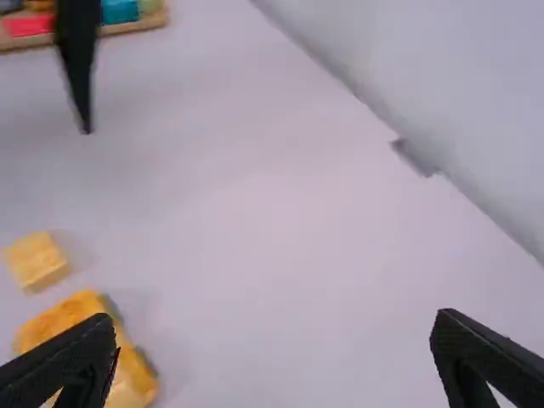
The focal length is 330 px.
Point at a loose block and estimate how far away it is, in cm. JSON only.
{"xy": [36, 260], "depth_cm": 25.3}
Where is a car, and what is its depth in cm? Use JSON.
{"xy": [136, 375], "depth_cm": 21.3}
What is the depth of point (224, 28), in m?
0.512
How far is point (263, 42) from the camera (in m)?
0.515
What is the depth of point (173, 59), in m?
0.445
